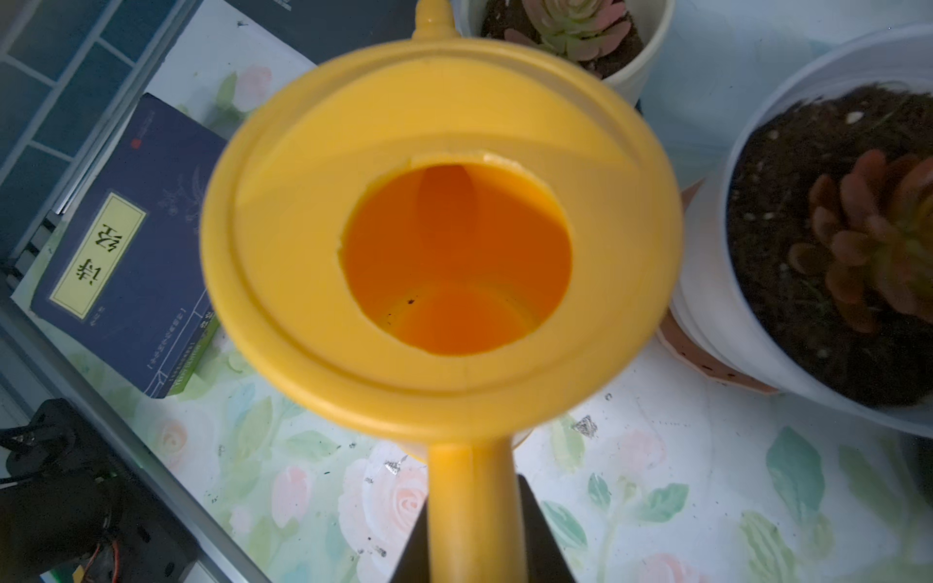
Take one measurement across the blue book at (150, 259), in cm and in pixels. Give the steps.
True size ≈ 18.3 cm
Edges: (98, 356), (218, 137)
Apparent size = √((218 - 98)² + (356 - 137)²) = 250 px
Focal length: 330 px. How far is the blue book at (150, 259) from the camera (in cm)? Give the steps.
Distance from the camera = focal length × true size / apparent size = 330 × 18.3 / 250 = 24.2 cm
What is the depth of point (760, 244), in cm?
13.7
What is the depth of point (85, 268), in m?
0.255
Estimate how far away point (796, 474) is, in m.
0.205
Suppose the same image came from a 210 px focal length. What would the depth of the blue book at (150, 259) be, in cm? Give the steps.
Distance from the camera = focal length × true size / apparent size = 210 × 18.3 / 250 = 15.4 cm
